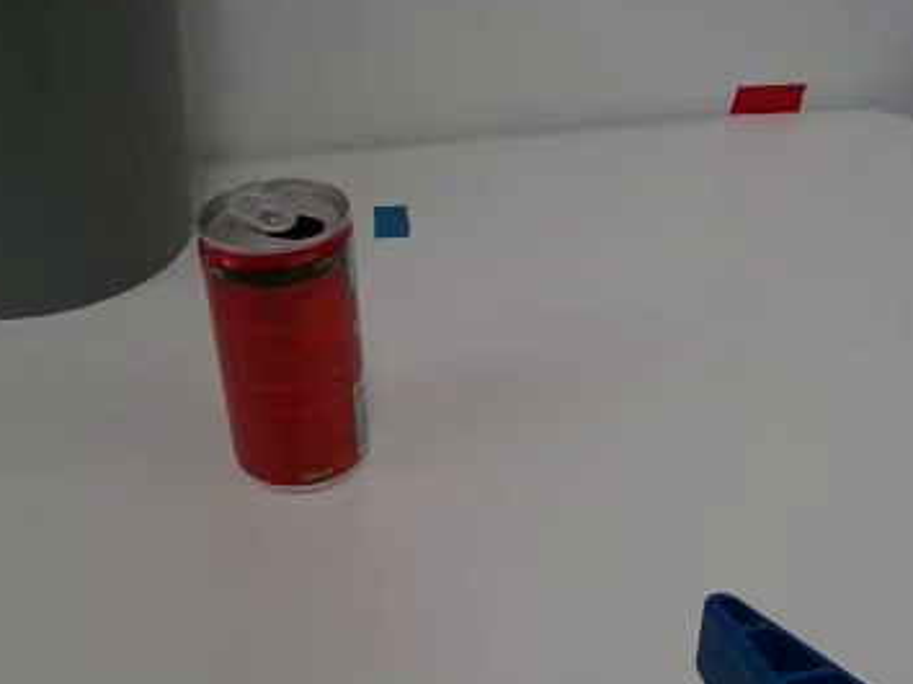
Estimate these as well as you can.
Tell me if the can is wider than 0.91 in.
yep
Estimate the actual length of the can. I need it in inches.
4.3 in
